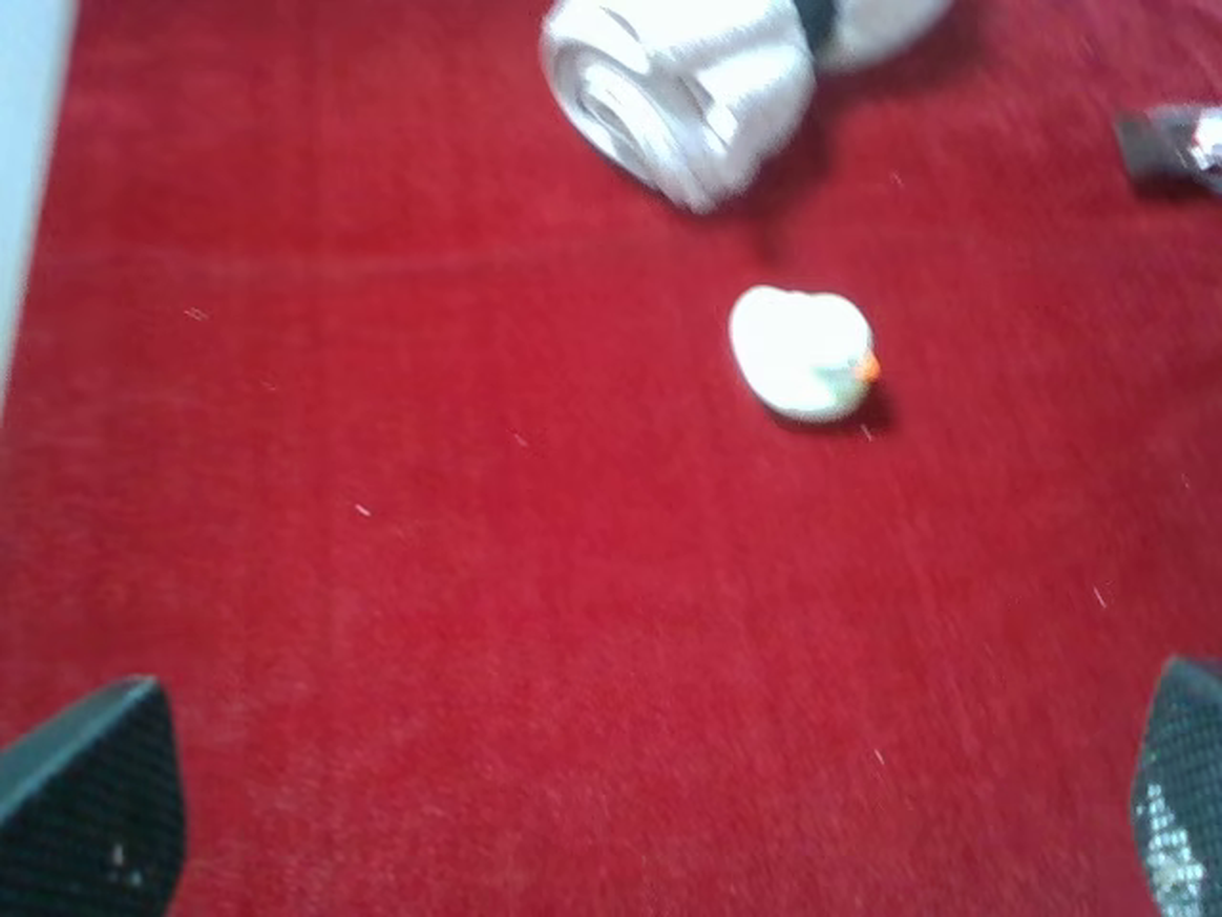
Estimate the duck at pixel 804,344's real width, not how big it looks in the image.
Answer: approx. 5.2 centimeters
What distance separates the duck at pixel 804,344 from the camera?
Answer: approx. 39.8 centimeters
